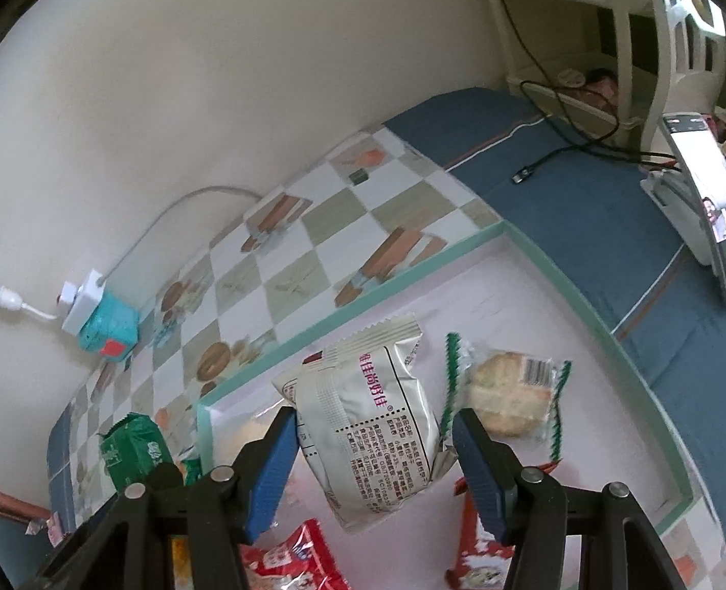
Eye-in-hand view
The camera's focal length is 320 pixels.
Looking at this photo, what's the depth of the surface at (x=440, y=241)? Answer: ~26 cm
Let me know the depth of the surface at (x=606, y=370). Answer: ~15 cm
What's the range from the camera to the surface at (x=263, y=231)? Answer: ~37 cm
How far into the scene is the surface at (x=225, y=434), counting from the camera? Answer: ~23 cm
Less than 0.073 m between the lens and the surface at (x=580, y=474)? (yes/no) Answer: no
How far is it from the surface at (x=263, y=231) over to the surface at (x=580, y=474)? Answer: ~39 cm
